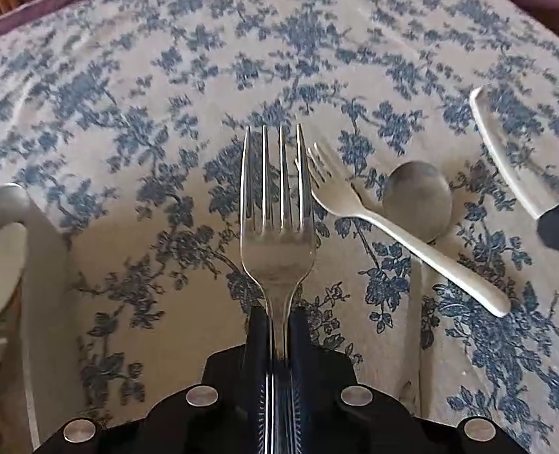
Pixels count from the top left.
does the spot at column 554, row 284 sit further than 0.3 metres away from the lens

No

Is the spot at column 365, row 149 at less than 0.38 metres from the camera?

Yes

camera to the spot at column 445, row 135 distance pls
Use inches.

10.6 inches

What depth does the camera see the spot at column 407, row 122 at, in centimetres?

27.7 centimetres

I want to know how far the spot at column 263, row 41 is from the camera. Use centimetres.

35.3 centimetres

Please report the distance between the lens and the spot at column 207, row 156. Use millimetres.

268 millimetres

